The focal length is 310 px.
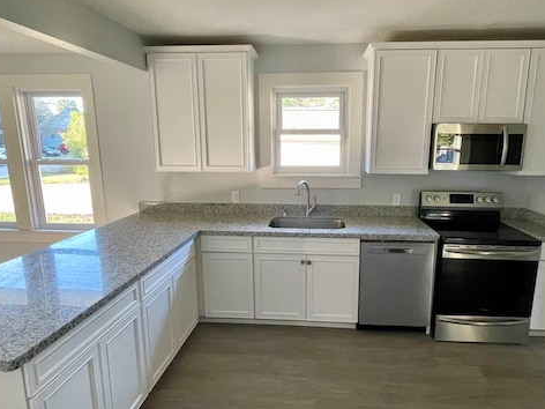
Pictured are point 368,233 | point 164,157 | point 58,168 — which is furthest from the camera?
point 58,168

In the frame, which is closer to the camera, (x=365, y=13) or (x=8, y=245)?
(x=365, y=13)

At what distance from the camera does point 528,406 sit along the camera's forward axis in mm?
1841

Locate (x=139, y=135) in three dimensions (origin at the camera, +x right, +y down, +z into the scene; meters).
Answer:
(-1.29, -0.69, 3.18)

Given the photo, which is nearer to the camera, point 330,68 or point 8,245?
point 330,68

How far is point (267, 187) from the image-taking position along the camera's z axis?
314 centimetres

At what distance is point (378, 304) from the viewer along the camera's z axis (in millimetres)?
2574

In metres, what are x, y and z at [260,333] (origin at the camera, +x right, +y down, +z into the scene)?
(-0.08, 1.09, 2.73)

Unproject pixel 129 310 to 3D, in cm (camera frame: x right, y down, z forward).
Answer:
(-76, 57, 180)

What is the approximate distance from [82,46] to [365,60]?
222 cm

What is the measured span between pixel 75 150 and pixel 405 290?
3.54 meters

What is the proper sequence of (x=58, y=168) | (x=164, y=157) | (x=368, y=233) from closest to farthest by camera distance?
(x=368, y=233)
(x=164, y=157)
(x=58, y=168)

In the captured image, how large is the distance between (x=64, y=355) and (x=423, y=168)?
8.66ft

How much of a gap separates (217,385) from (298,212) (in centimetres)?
159

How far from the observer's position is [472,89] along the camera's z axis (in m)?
2.37

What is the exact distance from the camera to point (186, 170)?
2.94 metres

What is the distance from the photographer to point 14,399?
1.22m

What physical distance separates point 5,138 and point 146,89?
5.40ft

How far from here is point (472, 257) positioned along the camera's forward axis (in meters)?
2.30

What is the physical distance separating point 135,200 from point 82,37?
1618mm

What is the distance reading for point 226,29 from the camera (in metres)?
2.49

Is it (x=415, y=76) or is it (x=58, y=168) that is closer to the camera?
(x=415, y=76)

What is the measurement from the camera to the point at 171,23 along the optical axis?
2.42 meters
